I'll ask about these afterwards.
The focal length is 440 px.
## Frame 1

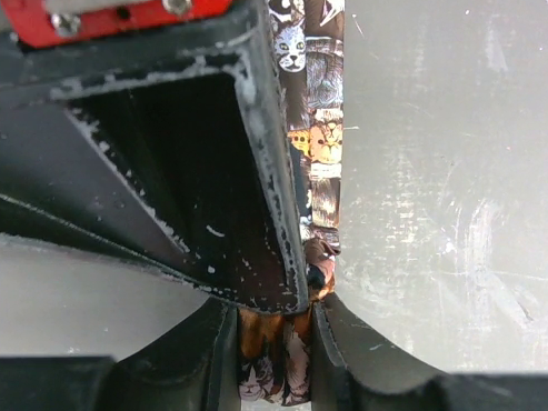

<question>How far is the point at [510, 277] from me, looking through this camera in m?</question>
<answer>0.149 m</answer>
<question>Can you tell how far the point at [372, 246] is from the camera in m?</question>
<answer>0.148 m</answer>
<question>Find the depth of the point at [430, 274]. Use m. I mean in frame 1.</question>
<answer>0.149 m</answer>
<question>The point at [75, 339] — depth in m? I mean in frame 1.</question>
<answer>0.153 m</answer>
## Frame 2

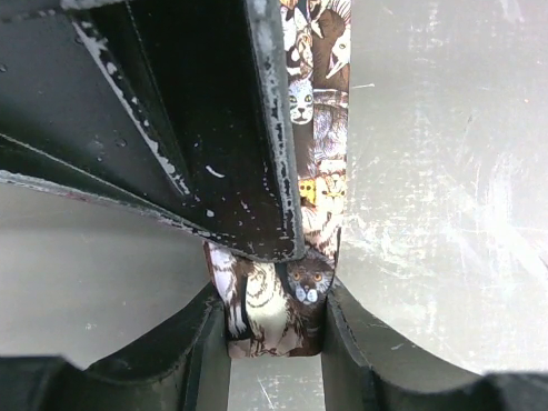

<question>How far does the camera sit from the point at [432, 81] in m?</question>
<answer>0.142 m</answer>
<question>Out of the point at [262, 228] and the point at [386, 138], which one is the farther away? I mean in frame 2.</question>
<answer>the point at [386, 138]</answer>
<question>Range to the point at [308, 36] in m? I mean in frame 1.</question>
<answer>0.134 m</answer>
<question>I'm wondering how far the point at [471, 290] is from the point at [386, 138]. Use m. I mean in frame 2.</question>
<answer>0.062 m</answer>
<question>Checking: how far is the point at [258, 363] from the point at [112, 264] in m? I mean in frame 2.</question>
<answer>0.062 m</answer>
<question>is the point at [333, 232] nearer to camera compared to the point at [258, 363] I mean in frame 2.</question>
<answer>yes</answer>
